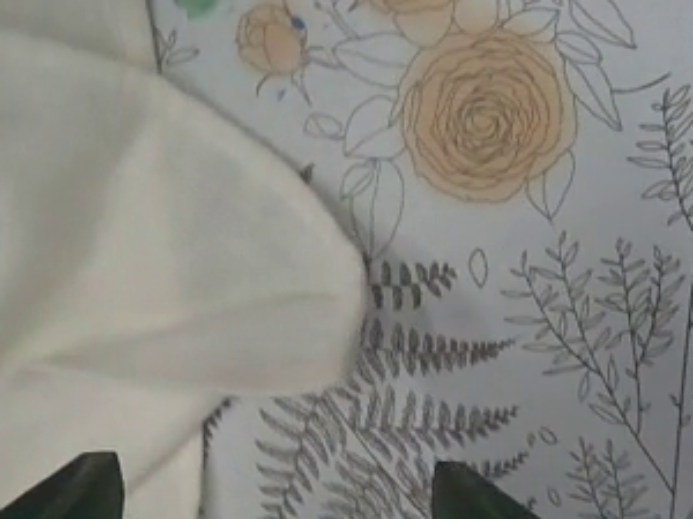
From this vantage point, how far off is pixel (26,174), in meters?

0.255

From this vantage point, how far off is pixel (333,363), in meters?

0.245

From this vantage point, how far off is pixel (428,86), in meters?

0.224

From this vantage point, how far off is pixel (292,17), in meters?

0.232

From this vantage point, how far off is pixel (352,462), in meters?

0.251

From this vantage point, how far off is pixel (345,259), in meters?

0.238

